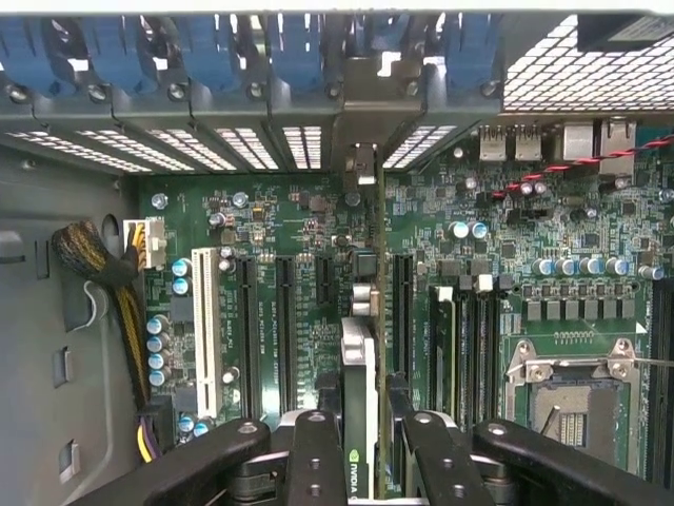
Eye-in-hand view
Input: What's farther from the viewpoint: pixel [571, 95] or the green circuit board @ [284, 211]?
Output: green circuit board @ [284, 211]
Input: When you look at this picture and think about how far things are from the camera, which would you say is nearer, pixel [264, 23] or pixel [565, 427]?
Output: pixel [264, 23]
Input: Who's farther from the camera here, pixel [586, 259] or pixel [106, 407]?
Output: pixel [586, 259]
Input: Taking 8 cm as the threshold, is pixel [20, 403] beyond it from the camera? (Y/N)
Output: Y.
